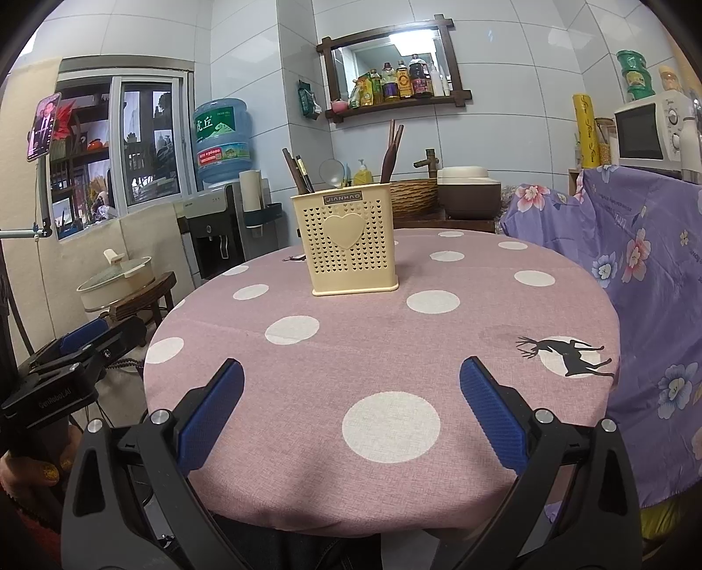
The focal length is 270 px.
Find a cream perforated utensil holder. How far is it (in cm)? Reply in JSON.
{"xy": [345, 226], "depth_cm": 36.8}
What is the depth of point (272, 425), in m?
0.185
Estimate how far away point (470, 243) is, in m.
0.585
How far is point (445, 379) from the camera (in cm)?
20.9
